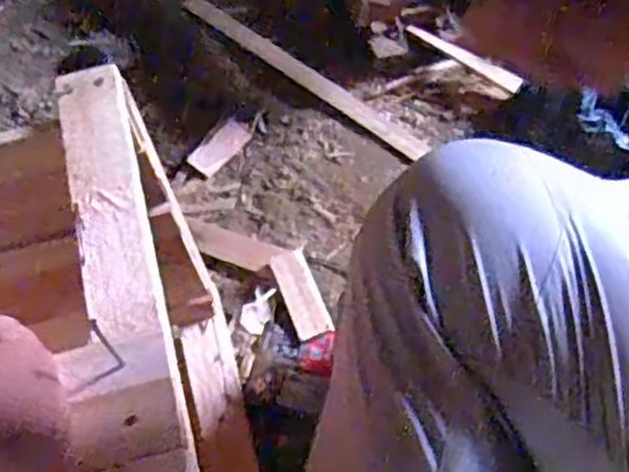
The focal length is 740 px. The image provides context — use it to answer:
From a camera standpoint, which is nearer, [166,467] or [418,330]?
[166,467]

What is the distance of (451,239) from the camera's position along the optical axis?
46.8cm

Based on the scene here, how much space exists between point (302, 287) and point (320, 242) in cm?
6.0

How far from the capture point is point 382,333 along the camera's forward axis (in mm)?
482

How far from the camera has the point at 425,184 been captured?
0.48 meters

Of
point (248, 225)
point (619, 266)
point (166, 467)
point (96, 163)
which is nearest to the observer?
point (166, 467)

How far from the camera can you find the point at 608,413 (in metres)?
0.45

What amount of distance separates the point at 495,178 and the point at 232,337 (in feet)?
1.13

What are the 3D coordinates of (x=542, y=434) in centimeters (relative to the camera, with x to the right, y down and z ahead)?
(14.3, 12.4, 45.8)

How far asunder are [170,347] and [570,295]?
0.25 m

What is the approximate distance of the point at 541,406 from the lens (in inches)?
18.06

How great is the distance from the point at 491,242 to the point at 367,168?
386 mm

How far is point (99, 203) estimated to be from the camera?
1.323 feet

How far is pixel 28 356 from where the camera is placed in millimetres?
336

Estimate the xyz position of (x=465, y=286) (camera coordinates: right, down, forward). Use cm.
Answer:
(9.5, 3.2, 46.4)

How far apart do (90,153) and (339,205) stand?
41.8cm

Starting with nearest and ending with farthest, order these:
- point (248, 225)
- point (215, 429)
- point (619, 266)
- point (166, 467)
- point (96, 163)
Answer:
point (166, 467), point (96, 163), point (619, 266), point (215, 429), point (248, 225)

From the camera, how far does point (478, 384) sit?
0.46 metres

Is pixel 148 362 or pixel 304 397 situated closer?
pixel 148 362

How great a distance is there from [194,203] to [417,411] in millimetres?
441

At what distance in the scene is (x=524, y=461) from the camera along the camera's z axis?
0.46 m

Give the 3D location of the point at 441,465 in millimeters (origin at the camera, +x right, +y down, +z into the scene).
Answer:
(80, 145, 465)

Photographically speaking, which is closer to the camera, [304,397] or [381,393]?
[381,393]
